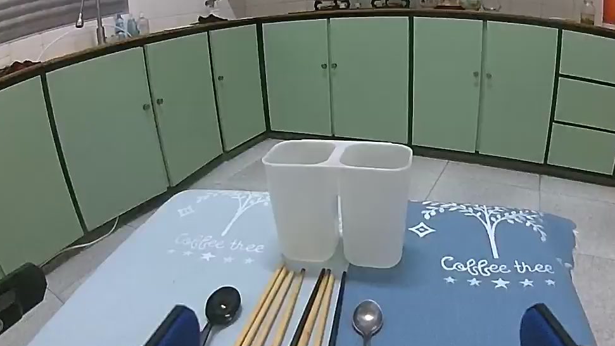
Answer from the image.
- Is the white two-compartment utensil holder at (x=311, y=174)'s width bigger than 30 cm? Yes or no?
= no
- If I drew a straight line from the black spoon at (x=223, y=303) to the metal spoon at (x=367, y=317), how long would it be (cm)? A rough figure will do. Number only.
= 14
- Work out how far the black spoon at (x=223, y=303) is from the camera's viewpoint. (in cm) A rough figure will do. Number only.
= 36
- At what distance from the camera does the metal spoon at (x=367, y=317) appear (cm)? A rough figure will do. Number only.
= 35
